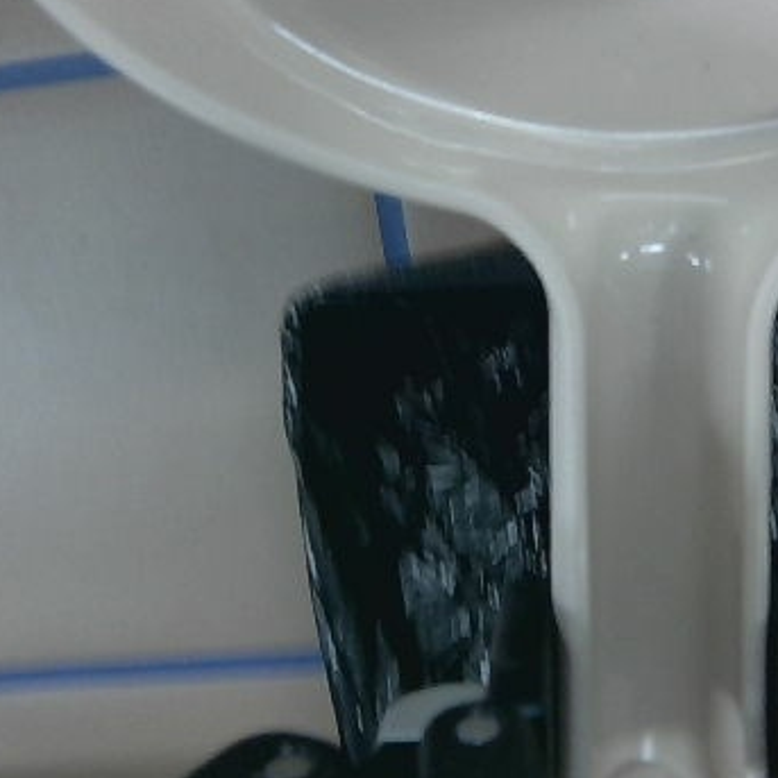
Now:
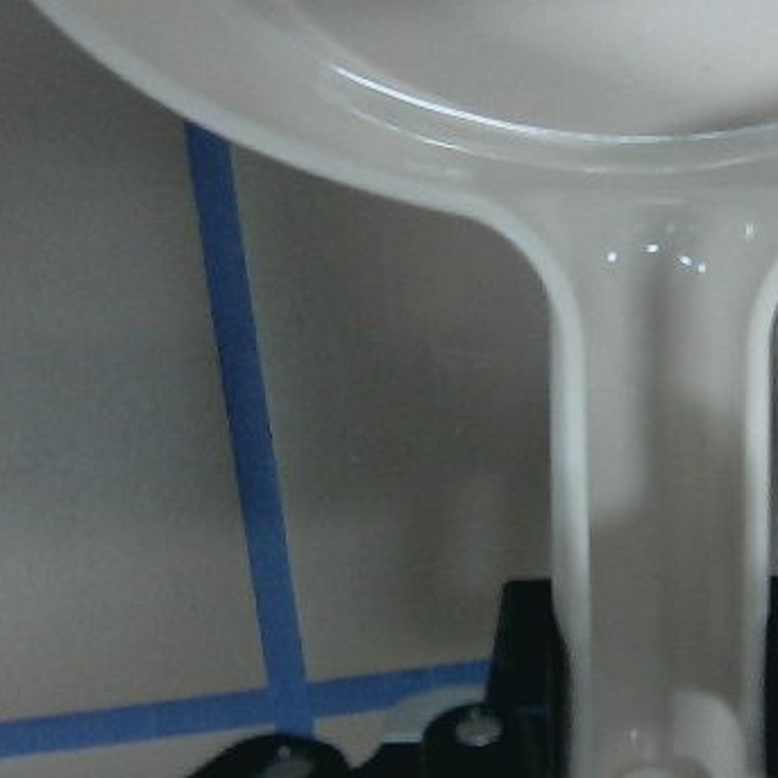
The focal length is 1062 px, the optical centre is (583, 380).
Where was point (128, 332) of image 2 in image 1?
out of view
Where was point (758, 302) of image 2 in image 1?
moved
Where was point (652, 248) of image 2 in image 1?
moved
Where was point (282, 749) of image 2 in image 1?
on the gripper
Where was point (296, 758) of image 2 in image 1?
on the gripper
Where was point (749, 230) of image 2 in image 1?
moved
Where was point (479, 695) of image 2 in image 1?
on the gripper
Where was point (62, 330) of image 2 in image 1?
out of view
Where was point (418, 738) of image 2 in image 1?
on the gripper
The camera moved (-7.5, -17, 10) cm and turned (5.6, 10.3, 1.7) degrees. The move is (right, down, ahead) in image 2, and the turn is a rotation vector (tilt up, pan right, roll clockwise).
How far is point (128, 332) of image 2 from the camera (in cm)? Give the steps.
Match in image 1: out of view, so can't triangulate
Depth ≈ 25.9 cm
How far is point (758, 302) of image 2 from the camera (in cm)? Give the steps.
Match in image 1: it moved, so can't triangulate
Depth ≈ 14.5 cm
